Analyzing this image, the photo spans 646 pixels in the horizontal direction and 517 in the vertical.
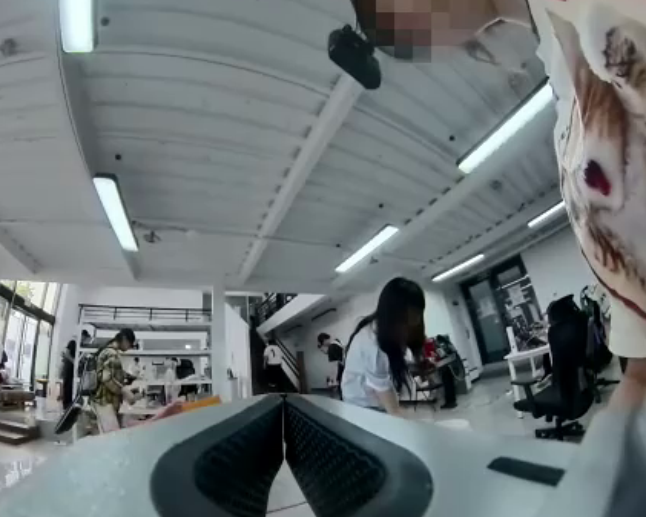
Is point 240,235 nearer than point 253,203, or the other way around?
point 253,203

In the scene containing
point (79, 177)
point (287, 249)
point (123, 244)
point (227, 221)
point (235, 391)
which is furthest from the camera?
point (235, 391)

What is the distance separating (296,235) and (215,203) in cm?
131.0

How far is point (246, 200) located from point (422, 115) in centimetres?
205.0

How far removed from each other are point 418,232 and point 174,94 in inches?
141.80

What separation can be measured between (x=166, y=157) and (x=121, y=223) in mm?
834

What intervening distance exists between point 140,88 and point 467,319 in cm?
745.3

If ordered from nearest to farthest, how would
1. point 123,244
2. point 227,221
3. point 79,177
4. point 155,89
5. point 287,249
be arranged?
1. point 155,89
2. point 79,177
3. point 123,244
4. point 227,221
5. point 287,249

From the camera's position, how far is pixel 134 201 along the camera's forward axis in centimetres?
207.3

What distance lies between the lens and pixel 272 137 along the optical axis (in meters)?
1.97

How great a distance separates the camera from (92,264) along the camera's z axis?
107.88 inches

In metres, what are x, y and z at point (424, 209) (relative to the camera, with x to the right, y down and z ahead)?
(1.531, -0.747, 3.447)

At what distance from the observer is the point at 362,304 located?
18.847ft

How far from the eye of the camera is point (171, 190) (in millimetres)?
2145

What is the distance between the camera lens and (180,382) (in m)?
2.58

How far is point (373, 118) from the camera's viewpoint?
199.2cm

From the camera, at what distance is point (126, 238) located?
2041 millimetres

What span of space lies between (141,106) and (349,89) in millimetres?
1580

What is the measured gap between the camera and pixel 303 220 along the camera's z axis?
3148 millimetres

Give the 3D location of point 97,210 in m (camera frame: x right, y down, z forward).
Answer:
(-2.614, -0.648, 1.951)

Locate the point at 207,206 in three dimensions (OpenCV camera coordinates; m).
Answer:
(-1.340, -0.647, 2.506)

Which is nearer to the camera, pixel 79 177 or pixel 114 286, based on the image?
pixel 79 177
